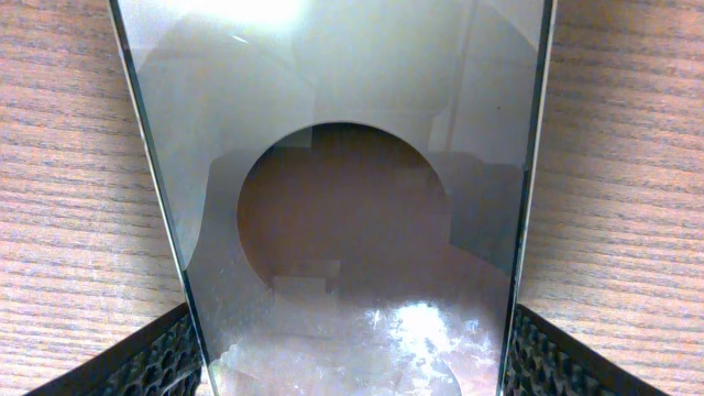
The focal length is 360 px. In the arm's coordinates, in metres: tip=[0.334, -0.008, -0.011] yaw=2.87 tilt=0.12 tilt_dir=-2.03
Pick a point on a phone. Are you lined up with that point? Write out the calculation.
Phone: pixel (338, 114)
Where the gripper would land: (351, 324)
Gap right in the image ≈ -0.003 m
Gap up in the image ≈ 0.055 m
Image right, in the arm's axes = (cos(yaw), sin(yaw)) = (cos(2.87), sin(2.87)) = (-0.963, 0.268)
Image up, in the arm's axes = (-sin(yaw), cos(yaw)) = (-0.268, -0.963)
Move = gap right · image right + gap up · image up = -0.003 · (-0.963, 0.268) + 0.055 · (-0.268, -0.963) = (-0.012, -0.054) m
Goal = tip + move = (0.334, -0.008) + (-0.012, -0.054) = (0.322, -0.062) m
Length of the move = √((-0.012)² + (-0.054)²) = 0.055 m
Lined up (within 0.02 m)? 0.055 ≥ 0.02, so no
